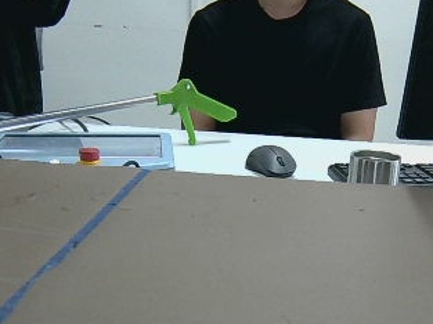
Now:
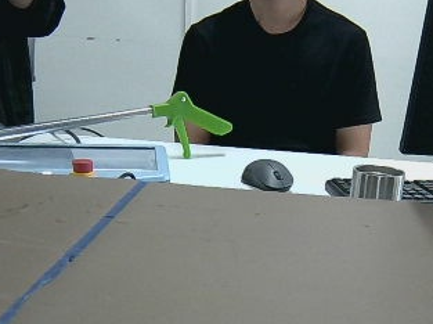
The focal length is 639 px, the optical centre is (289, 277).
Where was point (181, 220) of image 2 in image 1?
[182, 207]
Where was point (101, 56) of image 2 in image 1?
[108, 43]
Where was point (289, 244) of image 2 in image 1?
[285, 228]
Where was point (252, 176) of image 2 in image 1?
[256, 162]
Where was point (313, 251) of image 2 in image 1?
[307, 235]
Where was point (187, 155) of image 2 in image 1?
[192, 142]
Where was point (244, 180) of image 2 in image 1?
[248, 166]
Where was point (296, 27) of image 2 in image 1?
[300, 11]
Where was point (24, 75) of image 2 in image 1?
[32, 64]
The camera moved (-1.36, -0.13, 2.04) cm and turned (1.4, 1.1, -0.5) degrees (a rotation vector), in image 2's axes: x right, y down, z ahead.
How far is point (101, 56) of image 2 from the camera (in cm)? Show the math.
Same point in image 1: (108, 43)
Lens distortion: small
Corrected for the turn = (108, 43) rotated by (-1.4, -1.1, 0.5) degrees = (98, 58)
Shift in x = 98 - 101 = -3 px, too small to triangulate
Estimated depth ≈ 241.6 cm
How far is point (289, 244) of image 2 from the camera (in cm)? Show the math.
Same point in image 1: (285, 228)
Lens distortion: small
Corrected for the turn = (285, 228) rotated by (-1.4, -1.1, 0.5) degrees = (273, 244)
Shift in x = 273 - 289 = -16 px
Pixels from centre = 273 - 289 = -16 px
Depth = (focal length * move right - pixels from centre * move ahead) / shift = (639 * (-1.36) - (-16) * 2.04) / (-16) = (-869.04 - (-32.64)) / (-16) = -836.4 / (-16) = 52.3 cm
